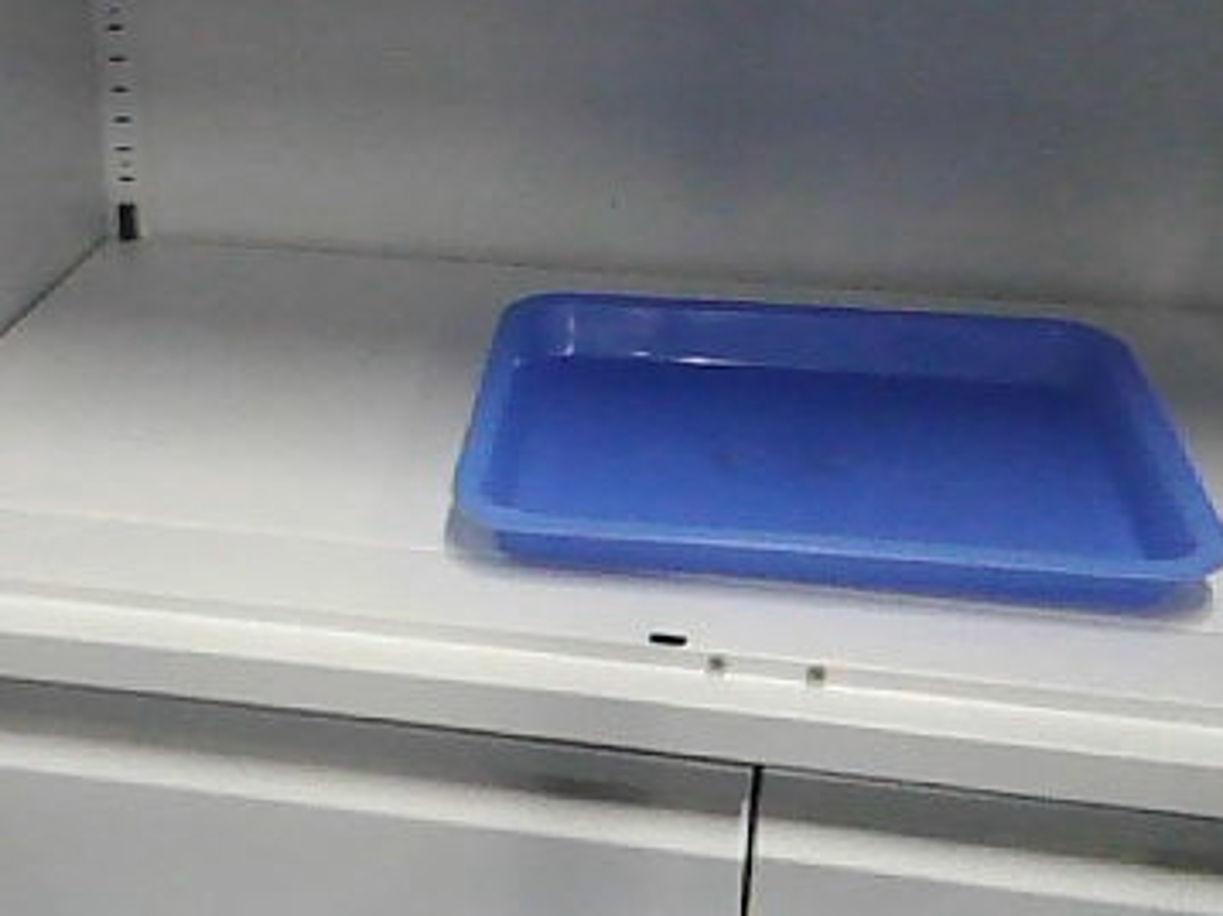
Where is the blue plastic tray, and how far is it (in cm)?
(1047, 446), 84.1 cm
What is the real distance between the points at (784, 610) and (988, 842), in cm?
12.5
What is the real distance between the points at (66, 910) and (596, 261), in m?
0.517
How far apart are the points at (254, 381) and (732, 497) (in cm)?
27.7
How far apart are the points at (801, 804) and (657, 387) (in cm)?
28.1
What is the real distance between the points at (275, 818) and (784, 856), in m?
0.225
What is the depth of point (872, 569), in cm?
73.1
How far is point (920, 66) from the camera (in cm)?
99.7
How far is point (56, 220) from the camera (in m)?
1.013
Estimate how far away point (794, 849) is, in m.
0.701
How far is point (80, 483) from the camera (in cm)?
81.6
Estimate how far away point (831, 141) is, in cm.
102.6
